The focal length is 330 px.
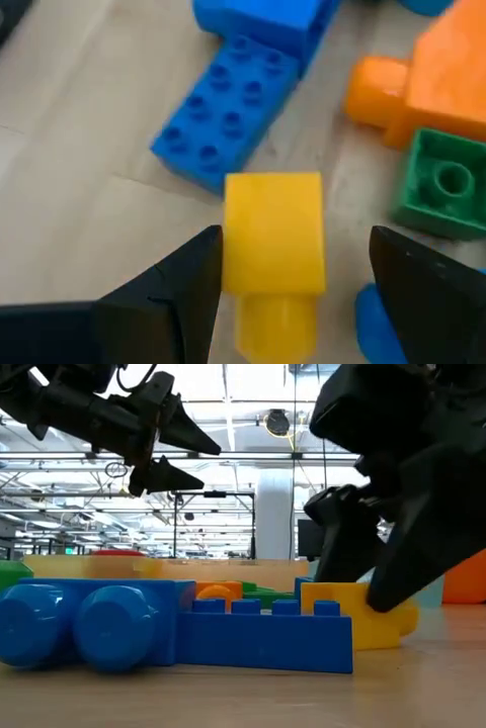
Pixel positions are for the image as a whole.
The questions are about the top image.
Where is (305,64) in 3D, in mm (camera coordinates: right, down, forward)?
(27, -52, 142)

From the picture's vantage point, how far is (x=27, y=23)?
7.21 inches

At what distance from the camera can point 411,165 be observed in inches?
4.24

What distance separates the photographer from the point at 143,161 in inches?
5.82

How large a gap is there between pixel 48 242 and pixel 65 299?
25mm

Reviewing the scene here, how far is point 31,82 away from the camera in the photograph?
0.170m

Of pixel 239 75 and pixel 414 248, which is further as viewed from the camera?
pixel 239 75

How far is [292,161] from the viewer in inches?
5.47

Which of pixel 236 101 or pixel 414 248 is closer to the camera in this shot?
pixel 414 248

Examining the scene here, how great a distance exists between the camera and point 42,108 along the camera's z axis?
0.537 ft

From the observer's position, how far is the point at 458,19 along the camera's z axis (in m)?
0.116

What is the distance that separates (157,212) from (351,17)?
13.2 cm

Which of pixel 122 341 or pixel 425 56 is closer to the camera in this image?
pixel 122 341

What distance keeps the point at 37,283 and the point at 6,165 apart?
0.057 metres

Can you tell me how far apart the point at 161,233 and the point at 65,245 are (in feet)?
0.132

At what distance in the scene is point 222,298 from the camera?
12.4cm

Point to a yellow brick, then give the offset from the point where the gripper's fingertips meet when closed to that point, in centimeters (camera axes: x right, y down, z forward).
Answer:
(273, 248), offset (-1.0, 0.1, -0.8)

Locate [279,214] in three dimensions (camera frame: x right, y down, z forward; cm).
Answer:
(1.2, 1.0, 10.3)
